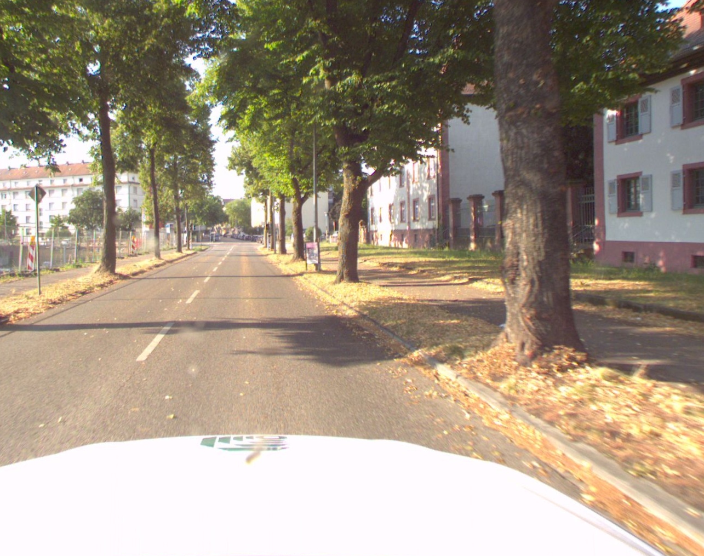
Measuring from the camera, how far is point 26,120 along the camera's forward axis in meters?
9.35

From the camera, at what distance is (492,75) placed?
236 inches

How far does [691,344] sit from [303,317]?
5663mm

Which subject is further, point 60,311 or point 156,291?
point 156,291

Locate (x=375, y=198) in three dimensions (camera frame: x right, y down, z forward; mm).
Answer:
(2023, -8976, 61580)

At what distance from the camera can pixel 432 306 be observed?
37.1 ft

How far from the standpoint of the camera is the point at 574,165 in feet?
89.9

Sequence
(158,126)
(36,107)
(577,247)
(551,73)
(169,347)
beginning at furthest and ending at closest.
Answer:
(577,247), (158,126), (36,107), (169,347), (551,73)

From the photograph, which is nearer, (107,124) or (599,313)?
(599,313)

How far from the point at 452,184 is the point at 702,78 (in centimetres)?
2204

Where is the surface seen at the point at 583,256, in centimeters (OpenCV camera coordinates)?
(957, -106, 2577)

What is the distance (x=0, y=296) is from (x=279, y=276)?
34.5ft

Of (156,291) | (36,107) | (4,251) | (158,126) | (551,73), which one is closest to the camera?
(551,73)

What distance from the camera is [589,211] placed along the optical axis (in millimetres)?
27885

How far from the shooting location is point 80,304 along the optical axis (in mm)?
12779

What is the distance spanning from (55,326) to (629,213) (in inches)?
872

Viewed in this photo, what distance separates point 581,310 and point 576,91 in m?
5.41

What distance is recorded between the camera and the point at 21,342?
7717mm

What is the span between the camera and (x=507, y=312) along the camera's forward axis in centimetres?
601

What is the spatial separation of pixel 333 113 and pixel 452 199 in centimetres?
2841

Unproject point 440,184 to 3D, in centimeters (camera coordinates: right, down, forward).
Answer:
(620, -705, 4225)

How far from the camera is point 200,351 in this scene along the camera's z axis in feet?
23.4

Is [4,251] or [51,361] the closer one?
[51,361]
